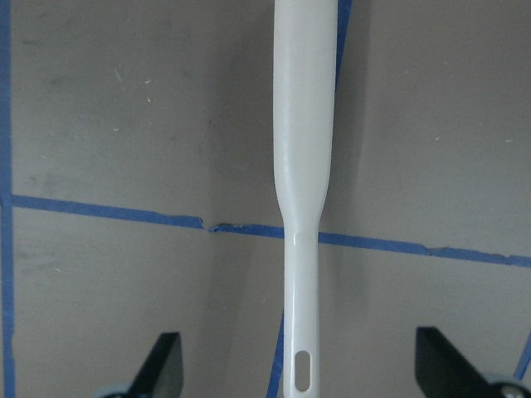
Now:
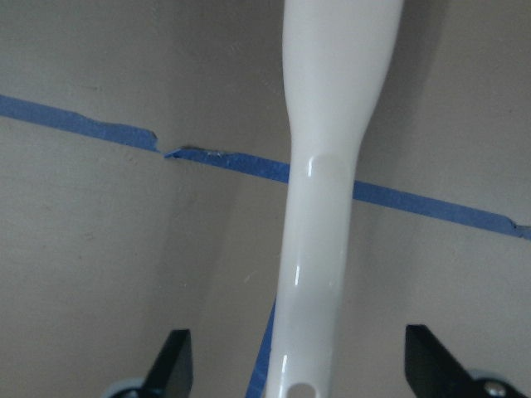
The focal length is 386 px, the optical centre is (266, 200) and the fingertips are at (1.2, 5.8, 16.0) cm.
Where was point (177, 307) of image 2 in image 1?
[220, 323]
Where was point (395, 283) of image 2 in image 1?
[357, 293]
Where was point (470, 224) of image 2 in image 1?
[398, 251]
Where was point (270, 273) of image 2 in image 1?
[278, 295]
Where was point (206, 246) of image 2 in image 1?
[236, 283]
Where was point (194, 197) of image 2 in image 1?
[227, 254]
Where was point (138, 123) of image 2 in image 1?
[192, 213]
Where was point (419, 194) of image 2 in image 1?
[364, 236]
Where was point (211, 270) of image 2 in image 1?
[240, 297]
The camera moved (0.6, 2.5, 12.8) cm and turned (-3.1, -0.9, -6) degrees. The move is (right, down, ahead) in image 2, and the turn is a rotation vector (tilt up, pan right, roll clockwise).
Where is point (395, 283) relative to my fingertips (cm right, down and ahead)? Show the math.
Match in image 1: (357, 293)
Lens distortion: small
Corrected for the turn = (357, 293) rotated by (3.1, 0.9, 6) degrees = (353, 281)
Disparity in x = 353 − 395 = -42 px
Pixels from centre = 353 − 266 = 87 px
Depth = (focal length × move right − pixels from centre × move ahead) ÷ disparity = (386 × 0.6 − 87 × 12.8) ÷ (-42) = (231.6 − 1113.6) ÷ (-42) = -882 ÷ (-42) = 21.0 cm
Right of the camera = (x − centre x) × depth ÷ focal length = (395 − 266) × 21.0 ÷ 386 = 7.0 cm
Down from the camera = (y − centre y) × depth ÷ focal length = (283 − 200) × 21.0 ÷ 386 = 4.5 cm
Offset = (right, down, depth) − fingertips = (7.0, 4.5, 21.0) − (1.2, 5.8, 16.0) = (5.8, -1.3, 5.0) cm
Would the fingertips close on that exact spot? no
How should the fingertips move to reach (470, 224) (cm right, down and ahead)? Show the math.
Match in image 1: (398, 251)
Lens distortion: small
Corrected for the turn = (398, 251) rotated by (3.1, 0.9, 6) degrees = (399, 244)
Disparity in x = 399 − 470 = -71 px
Pixels from centre = 399 − 266 = 133 px
Depth = (focal length × move right − pixels from centre × move ahead) ÷ disparity = (386 × 0.6 − 133 × 12.8) ÷ (-71) = (231.6 − 1702.4) ÷ (-71) = -1470.8 ÷ (-71) = 20.7 cm
Right of the camera = (x − centre x) × depth ÷ focal length = (470 − 266) × 20.7 ÷ 386 = 10.9 cm
Down from the camera = (y − centre y) × depth ÷ focal length = (224 − 200) × 20.7 ÷ 386 = 1.3 cm
Offset = (right, down, depth) − fingertips = (10.9, 1.3, 20.7) − (1.2, 5.8, 16.0) = (9.7, -4.5, 4.7) cm
Would the fingertips close on that exact spot? no
